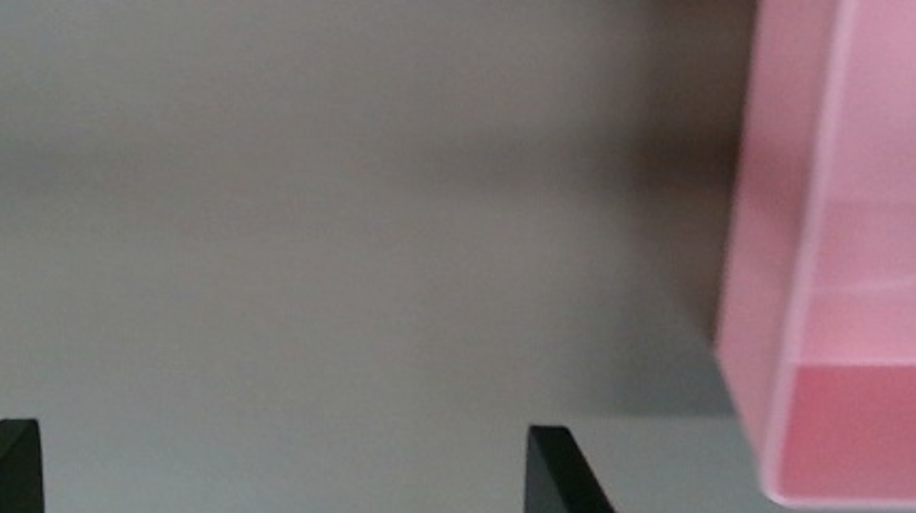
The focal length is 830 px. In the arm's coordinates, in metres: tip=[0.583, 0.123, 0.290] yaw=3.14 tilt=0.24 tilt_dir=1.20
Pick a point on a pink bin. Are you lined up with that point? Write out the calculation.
Pink bin: pixel (874, 277)
Where the gripper would land: (368, 69)
Gap right in the image ≈ 0.282 m
Gap up in the image ≈ -0.118 m
Image right, in the arm's axes = (cos(yaw), sin(yaw)) = (cos(3.14), sin(3.14)) = (-1.000, 0.002)
Image up, in the arm's axes = (-sin(yaw), cos(yaw)) = (-0.002, -1.000)
Move = gap right × image right + gap up × image up = 0.282 × (-1.000, 0.002) + (-0.118) × (-0.002, -1.000) = (-0.282, 0.119) m
Goal = tip + move = (0.583, 0.123) + (-0.282, 0.119) = (0.301, 0.242) m
Length of the move = √((-0.282)² + 0.119²) = 0.306 m
Lined up (within 0.02 m)? 0.306 ≥ 0.02, so no
